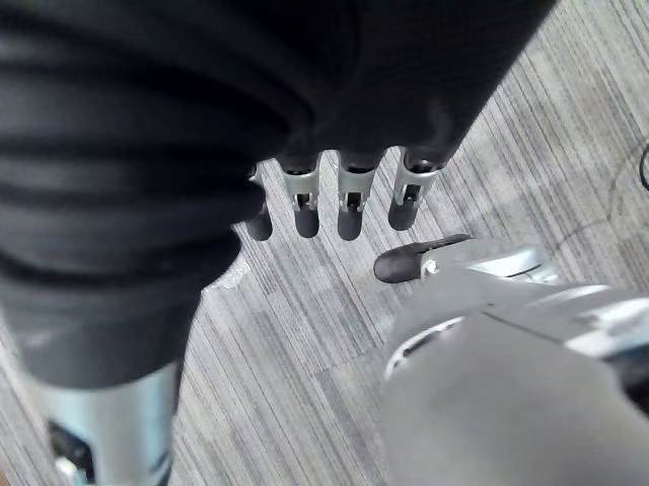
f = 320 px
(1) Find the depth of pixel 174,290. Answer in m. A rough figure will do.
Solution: Around 0.06 meters
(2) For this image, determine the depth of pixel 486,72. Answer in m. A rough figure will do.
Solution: Around 0.07 meters
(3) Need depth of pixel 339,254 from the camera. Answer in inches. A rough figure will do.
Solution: Around 25 inches
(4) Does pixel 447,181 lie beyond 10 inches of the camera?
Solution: Yep
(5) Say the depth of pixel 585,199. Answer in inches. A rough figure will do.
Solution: Around 23 inches
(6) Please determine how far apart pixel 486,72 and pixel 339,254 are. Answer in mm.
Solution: Around 558 millimeters
